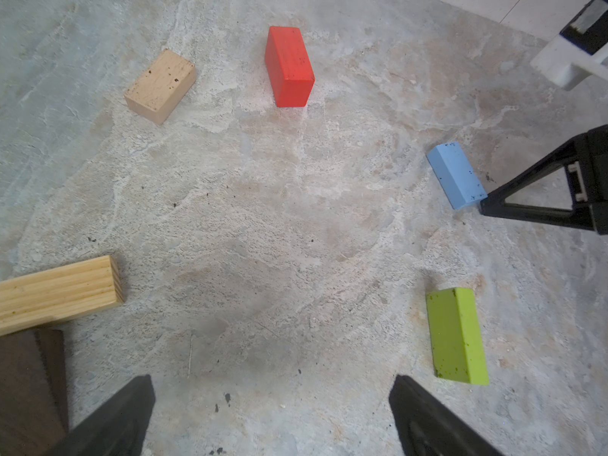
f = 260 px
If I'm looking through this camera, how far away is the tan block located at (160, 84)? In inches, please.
8
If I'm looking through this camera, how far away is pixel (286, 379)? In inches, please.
7
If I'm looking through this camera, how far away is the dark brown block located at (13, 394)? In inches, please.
4
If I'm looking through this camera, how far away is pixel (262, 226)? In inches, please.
8
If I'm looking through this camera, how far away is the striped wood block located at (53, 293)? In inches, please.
5
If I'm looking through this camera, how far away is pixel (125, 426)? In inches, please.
3
